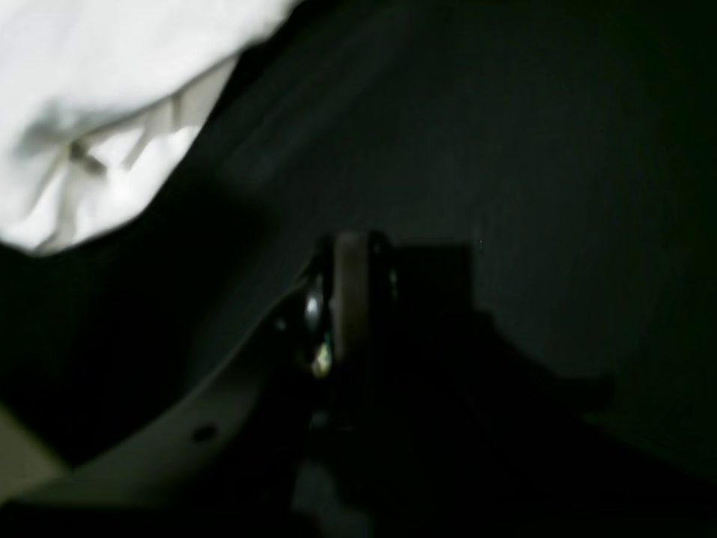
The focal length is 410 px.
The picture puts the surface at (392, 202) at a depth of 21.8 centimetres.
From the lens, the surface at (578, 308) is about 19.9 centimetres away.
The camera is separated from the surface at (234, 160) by 22.8 centimetres.
